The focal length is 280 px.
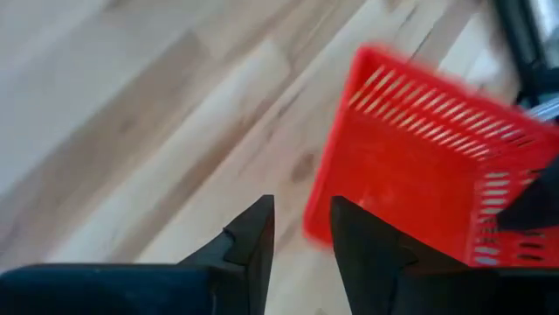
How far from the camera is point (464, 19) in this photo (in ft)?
1.29

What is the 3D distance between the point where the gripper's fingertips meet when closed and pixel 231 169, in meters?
0.14

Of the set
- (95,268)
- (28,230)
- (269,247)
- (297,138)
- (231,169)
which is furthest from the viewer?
(297,138)

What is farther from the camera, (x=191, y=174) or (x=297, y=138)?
(x=297, y=138)

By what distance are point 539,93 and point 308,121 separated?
47.3 centimetres

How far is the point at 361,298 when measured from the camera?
78mm

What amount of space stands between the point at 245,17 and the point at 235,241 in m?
0.21

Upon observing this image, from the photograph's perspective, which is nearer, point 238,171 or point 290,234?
point 238,171

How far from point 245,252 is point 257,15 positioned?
22.6 centimetres

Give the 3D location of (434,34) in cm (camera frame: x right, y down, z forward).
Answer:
(19.7, -16.1, 36.1)

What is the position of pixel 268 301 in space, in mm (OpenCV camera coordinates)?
(-12, 132, 264)

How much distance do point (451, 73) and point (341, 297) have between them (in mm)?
324

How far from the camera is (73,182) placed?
0.600ft

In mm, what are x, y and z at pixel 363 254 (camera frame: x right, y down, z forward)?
(22, 25, 75)

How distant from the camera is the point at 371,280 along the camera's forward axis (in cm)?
7.1

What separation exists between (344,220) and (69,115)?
187 millimetres

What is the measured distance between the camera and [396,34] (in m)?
0.33

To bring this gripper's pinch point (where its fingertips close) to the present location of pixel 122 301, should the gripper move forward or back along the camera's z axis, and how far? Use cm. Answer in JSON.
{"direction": "back", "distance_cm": 7.5}

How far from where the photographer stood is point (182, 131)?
21.5 cm

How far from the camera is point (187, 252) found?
0.731 ft

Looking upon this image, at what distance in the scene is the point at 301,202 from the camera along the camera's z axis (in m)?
0.27

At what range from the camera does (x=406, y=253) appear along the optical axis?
0.06 meters

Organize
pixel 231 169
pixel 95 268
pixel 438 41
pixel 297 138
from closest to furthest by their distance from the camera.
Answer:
pixel 95 268
pixel 231 169
pixel 297 138
pixel 438 41

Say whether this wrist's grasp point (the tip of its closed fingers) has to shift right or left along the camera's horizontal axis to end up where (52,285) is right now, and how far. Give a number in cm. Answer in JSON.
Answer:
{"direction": "left", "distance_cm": 3.8}

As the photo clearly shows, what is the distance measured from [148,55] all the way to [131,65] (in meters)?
0.01

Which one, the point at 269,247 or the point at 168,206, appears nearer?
the point at 269,247

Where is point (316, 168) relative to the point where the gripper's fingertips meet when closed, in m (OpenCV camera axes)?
(0.025, -0.011, 0.170)
